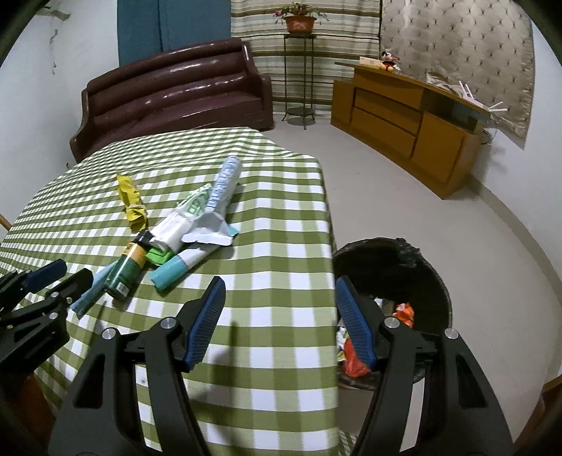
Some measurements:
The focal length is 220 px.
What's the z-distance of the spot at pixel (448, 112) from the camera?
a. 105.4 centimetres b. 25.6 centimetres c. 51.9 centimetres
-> a
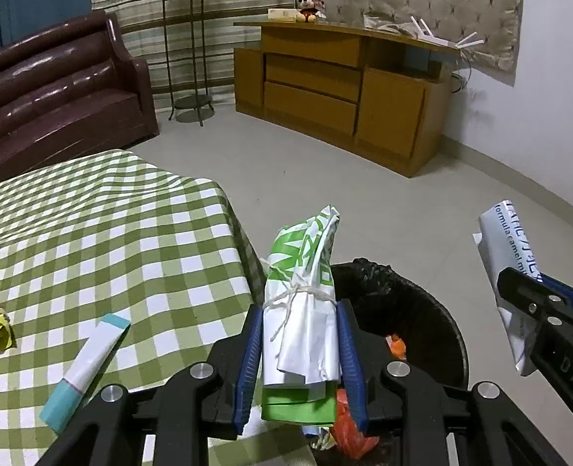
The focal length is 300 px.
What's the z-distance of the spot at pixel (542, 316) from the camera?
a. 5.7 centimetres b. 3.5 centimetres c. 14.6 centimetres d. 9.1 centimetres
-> d
